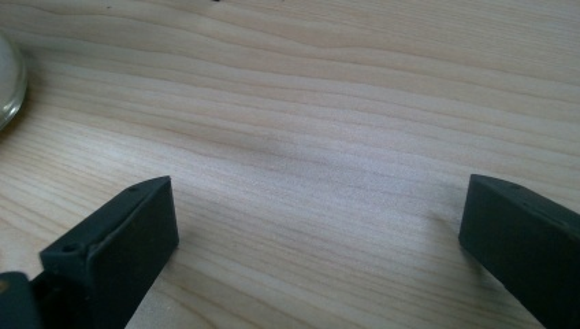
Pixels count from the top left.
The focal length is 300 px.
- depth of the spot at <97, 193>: 13.3 cm
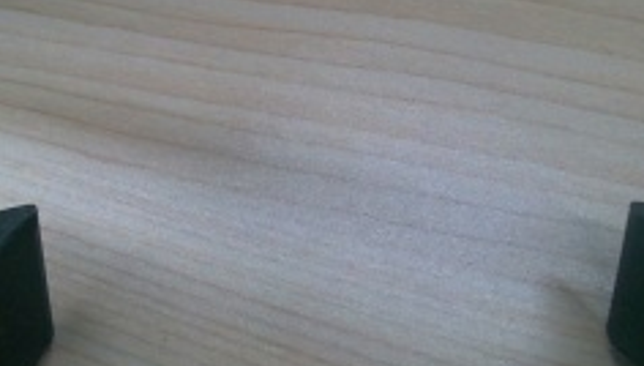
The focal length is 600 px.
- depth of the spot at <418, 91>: 15.2 cm
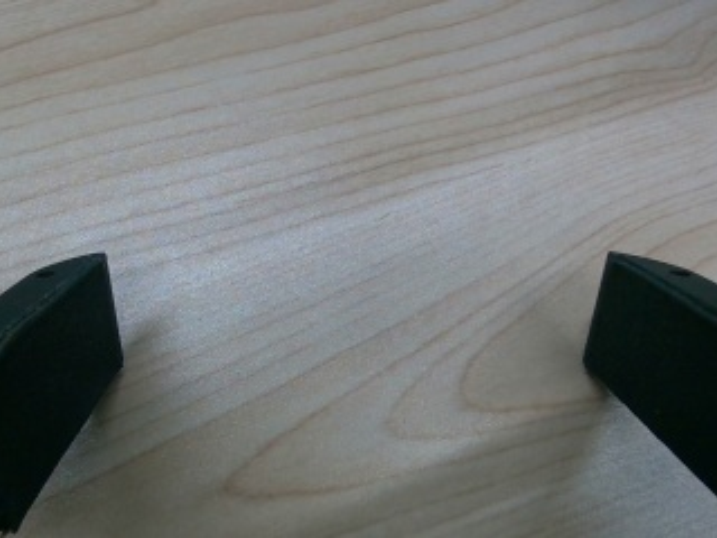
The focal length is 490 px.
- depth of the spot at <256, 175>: 11.9 cm
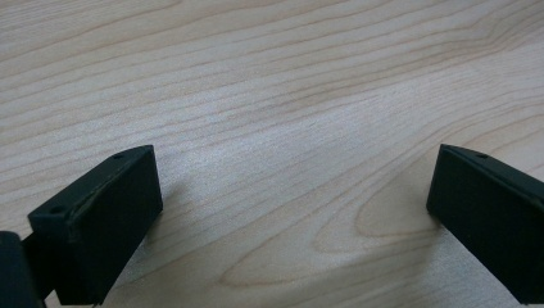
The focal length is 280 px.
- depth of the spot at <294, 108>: 11.9 cm
